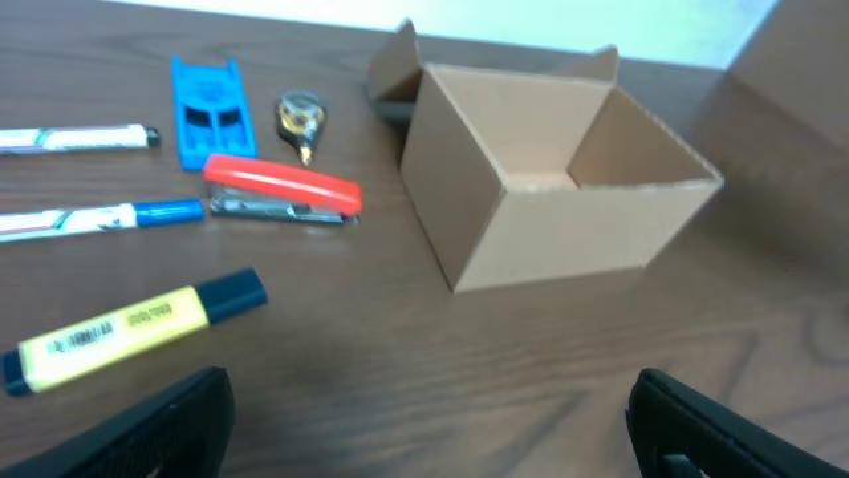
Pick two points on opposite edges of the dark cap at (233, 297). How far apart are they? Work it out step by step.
Real size ≈ 2.3 cm
Opposite edges: (224, 276), (239, 312)
Size in the image = sqrt((239 - 224)^2 + (312 - 276)^2) = 39 px
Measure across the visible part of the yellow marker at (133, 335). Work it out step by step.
Real size ≈ 2.4 cm
Opposite edges: (124, 308), (139, 352)
Size in the image = sqrt((139 - 124)^2 + (352 - 308)^2) = 46 px
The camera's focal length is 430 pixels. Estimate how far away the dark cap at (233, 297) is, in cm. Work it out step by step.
Distance = focal length * real size / size in the image = 430 * 2.3 / 39 = 25.4 cm
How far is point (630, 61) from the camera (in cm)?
79.3
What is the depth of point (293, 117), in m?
0.376
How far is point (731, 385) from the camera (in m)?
0.309
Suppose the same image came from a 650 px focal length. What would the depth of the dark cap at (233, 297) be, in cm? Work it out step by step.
Distance = focal length * real size / size in the image = 650 * 2.3 / 39 = 38.3 cm
